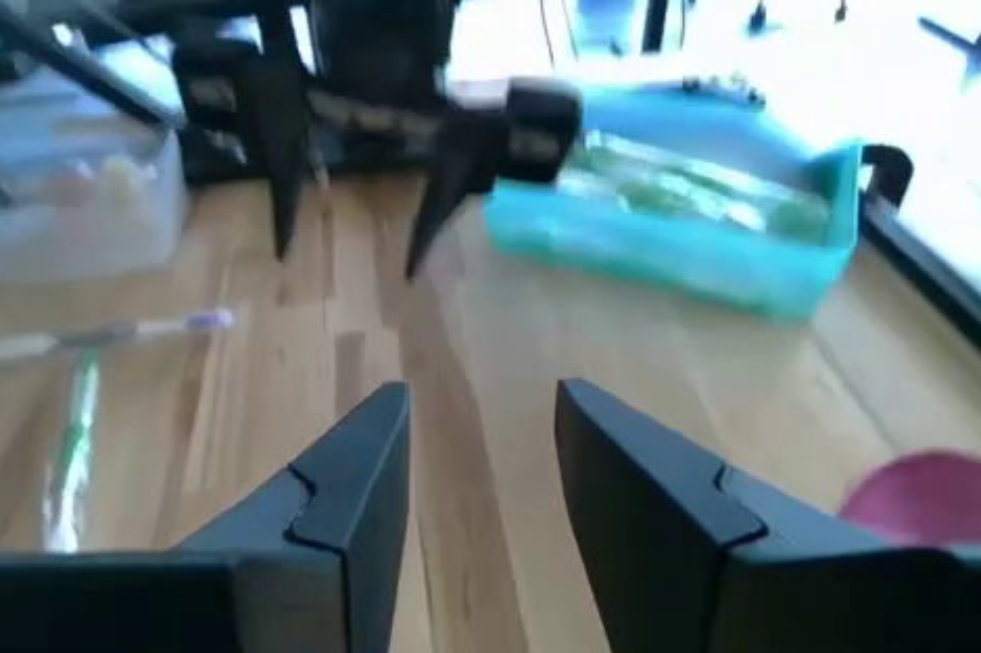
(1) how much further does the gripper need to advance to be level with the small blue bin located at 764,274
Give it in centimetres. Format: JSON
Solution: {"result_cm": 31.5}
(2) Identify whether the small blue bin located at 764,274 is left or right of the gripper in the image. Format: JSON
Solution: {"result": "right"}
